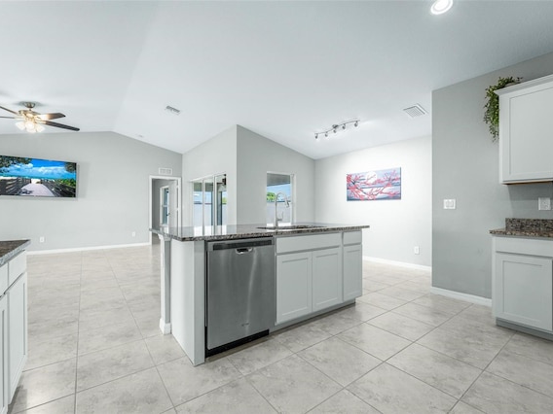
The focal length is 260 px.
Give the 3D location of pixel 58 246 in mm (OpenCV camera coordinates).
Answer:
(-5278, 956, 6206)

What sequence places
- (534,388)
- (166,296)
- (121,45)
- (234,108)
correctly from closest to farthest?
(534,388) → (166,296) → (121,45) → (234,108)

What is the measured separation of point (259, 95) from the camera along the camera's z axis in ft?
13.5

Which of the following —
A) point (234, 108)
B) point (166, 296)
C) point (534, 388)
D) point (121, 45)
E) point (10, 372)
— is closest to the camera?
point (10, 372)

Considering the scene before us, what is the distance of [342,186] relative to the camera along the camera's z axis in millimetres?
6113

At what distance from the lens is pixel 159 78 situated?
12.9 feet

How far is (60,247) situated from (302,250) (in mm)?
6679

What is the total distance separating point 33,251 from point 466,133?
28.0 ft

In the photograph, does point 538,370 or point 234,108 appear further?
point 234,108

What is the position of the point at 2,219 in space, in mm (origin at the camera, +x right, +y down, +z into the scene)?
(-6049, 269, 5601)

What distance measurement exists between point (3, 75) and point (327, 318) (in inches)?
197

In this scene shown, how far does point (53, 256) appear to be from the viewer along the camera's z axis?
19.1ft

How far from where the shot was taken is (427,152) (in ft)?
15.5

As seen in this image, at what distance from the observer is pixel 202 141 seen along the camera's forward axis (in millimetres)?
6596

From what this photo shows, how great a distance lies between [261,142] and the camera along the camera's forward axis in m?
5.62

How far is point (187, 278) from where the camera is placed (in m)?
1.92

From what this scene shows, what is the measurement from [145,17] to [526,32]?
3643mm

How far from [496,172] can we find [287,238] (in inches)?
99.4

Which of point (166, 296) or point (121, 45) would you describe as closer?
point (166, 296)

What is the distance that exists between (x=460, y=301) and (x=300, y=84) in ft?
11.2

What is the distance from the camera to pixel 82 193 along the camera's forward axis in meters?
6.50

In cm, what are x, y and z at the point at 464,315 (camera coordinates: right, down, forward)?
(193, 112, 280)
